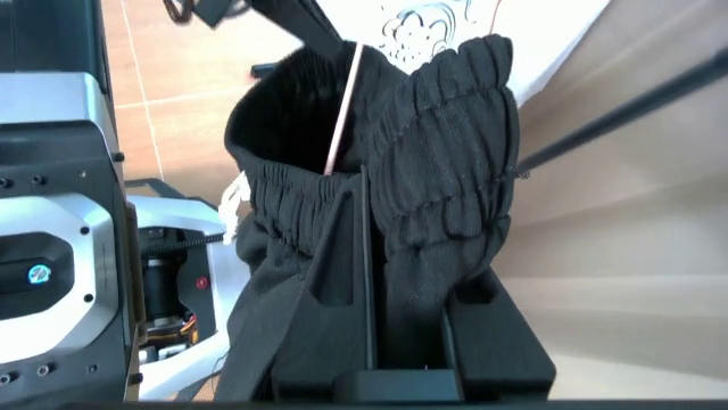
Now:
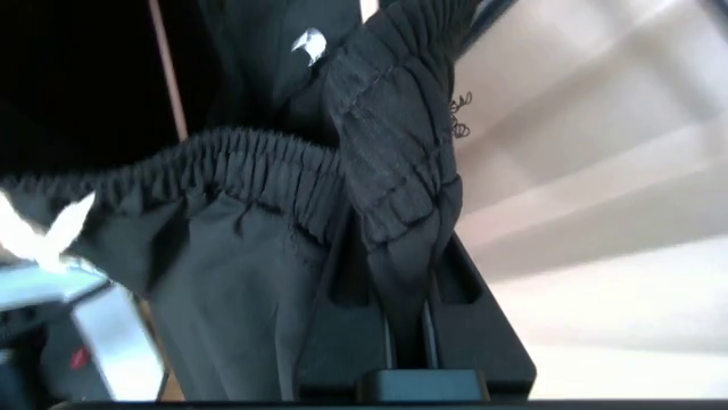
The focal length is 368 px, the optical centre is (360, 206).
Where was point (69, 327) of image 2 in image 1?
[203, 256]
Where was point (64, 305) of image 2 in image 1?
[204, 237]
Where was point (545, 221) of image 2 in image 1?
[652, 313]
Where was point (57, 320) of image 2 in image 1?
[197, 247]
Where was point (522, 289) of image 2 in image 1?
[605, 373]
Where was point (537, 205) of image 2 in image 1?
[648, 294]
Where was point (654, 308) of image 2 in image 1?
out of view
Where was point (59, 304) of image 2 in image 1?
[202, 234]
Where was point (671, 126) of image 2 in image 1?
out of view
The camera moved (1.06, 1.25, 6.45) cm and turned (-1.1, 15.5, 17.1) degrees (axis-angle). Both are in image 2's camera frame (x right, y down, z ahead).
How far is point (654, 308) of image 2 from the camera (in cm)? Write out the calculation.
Same point in image 1: out of view, so can't triangulate
Depth ≈ 49.0 cm
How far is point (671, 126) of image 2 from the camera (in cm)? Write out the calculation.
Same point in image 1: out of view, so can't triangulate
Depth ≈ 40.2 cm
